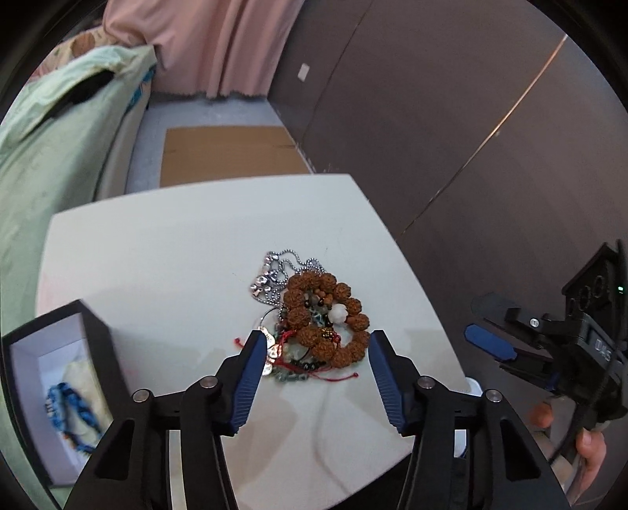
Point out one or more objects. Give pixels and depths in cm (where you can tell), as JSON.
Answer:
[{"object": "open black box", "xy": [59, 376]}, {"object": "white bench", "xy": [157, 274], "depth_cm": 18.7}, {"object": "blue braided bracelet", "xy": [66, 408]}, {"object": "silver ball chain", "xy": [274, 274]}, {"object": "chunky brown seed-bead bracelet", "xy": [330, 313]}]

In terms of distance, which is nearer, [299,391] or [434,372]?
[299,391]

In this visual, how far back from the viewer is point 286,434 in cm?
16.1

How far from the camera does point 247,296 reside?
0.212 m

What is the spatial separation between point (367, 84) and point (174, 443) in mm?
1014

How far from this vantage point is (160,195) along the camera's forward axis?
0.744 feet

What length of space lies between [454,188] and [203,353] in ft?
2.093

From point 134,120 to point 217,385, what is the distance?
108.3 cm

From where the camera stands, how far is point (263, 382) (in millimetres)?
179

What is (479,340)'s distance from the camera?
0.584 feet

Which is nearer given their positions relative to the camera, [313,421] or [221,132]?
[313,421]

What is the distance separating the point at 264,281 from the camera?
0.221 meters

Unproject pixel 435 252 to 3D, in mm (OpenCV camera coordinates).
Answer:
(338, -56, 619)

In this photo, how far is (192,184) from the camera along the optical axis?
0.820 ft

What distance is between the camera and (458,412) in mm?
61

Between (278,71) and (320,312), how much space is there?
1.673m

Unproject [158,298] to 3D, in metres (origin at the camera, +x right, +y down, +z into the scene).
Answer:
(-0.137, 0.023, 0.178)

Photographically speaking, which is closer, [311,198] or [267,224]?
[267,224]
